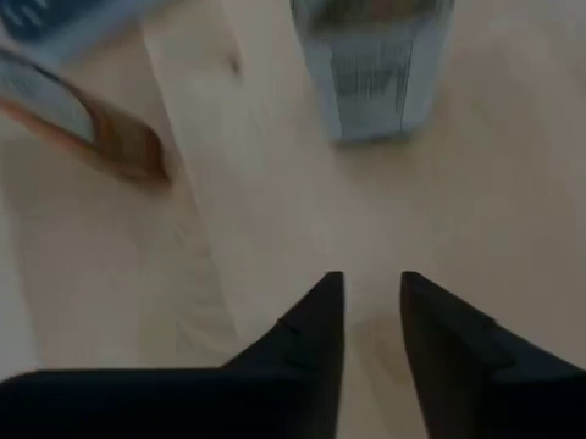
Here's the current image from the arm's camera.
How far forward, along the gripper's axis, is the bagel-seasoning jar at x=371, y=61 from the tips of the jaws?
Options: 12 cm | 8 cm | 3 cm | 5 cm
3 cm
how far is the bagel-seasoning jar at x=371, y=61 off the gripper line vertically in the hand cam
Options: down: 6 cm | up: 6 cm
up: 6 cm
